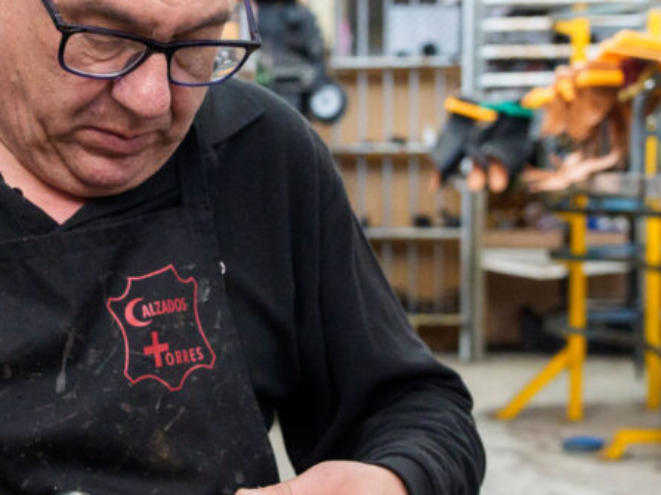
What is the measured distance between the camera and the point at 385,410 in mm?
1297

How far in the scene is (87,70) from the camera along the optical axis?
112 cm

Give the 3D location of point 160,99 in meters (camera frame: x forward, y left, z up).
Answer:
(1.13, 0.15, 0.13)

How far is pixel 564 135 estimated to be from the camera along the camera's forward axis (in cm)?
451

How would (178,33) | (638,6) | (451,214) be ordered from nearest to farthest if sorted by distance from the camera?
(178,33)
(638,6)
(451,214)

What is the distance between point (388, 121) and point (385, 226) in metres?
0.60

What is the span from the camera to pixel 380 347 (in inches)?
51.3

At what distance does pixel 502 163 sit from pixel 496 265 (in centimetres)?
235

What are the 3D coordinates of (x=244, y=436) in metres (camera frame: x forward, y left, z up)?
(1.22, 0.08, -0.18)

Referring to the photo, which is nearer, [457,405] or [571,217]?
[457,405]

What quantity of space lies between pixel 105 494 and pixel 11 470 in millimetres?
90

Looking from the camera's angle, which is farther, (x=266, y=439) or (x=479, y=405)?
(x=479, y=405)

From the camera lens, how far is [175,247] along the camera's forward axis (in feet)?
4.03

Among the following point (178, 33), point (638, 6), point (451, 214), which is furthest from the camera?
point (451, 214)

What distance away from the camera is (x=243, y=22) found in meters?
1.34

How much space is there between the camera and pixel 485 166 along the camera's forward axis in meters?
4.89

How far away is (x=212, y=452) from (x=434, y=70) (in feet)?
20.1

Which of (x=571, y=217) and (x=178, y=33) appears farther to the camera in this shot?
(x=571, y=217)

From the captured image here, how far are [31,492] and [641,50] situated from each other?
2.60m

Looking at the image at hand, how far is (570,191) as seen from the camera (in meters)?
4.48

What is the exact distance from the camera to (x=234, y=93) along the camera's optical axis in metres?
1.34

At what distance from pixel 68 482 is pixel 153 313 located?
178mm

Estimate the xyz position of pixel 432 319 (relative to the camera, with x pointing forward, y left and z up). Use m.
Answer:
(7.20, -0.57, -0.41)
